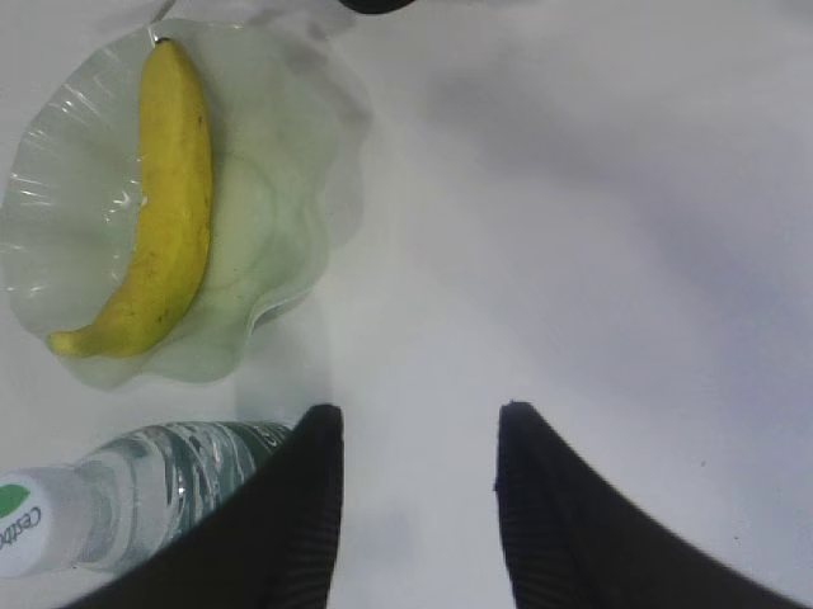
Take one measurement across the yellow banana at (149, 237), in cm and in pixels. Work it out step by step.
Actual span ~ 16.6 cm
Opposite edges: (108, 355), (201, 91)
Span in pixels = sqrt((201 - 108)**2 + (355 - 91)**2) = 280 px
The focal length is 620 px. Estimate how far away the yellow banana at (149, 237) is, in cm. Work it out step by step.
Distance from the camera = focal length * actual span / span in pixels = 620 * 16.6 / 280 = 36.8 cm
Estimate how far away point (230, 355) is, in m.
0.348
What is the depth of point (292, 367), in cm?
36.5
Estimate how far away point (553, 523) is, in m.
0.080
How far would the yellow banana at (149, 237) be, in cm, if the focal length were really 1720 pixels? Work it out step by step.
Distance from the camera = focal length * actual span / span in pixels = 1720 * 16.6 / 280 = 102.0 cm
